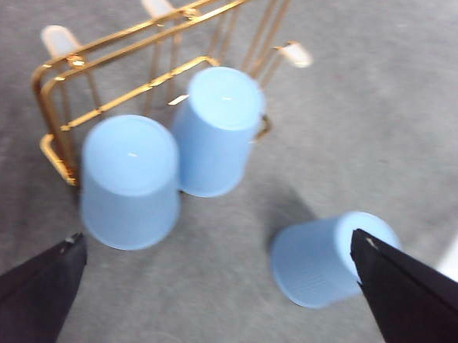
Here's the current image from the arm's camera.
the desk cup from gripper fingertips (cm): 19.7
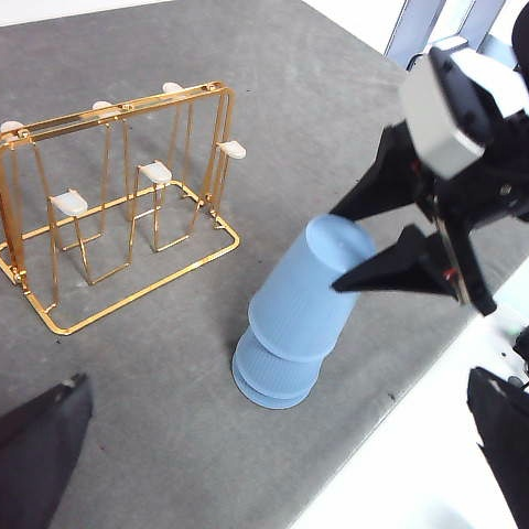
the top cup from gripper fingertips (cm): 24.2
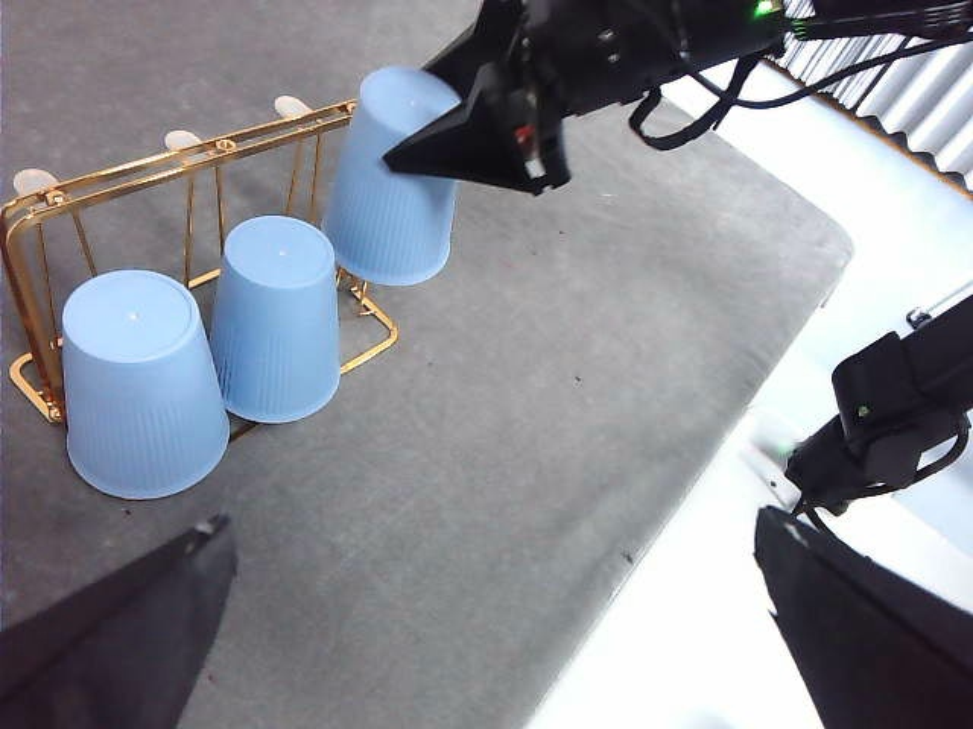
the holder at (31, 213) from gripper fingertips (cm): 29.5
